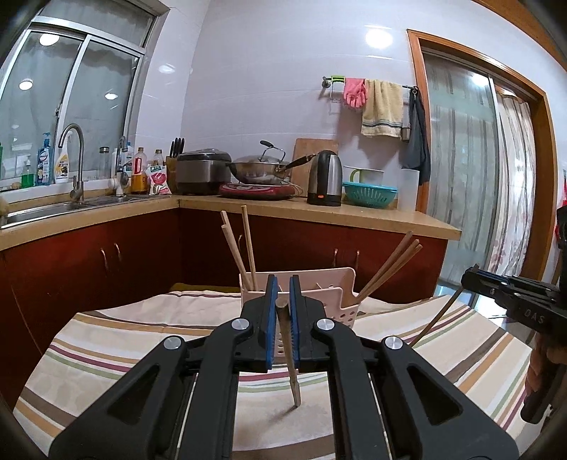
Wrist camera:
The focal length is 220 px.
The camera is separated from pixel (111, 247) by 0.564m.
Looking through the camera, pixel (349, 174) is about 1.028m away.
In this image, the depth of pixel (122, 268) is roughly 0.610m.
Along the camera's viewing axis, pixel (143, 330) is 0.324m out.
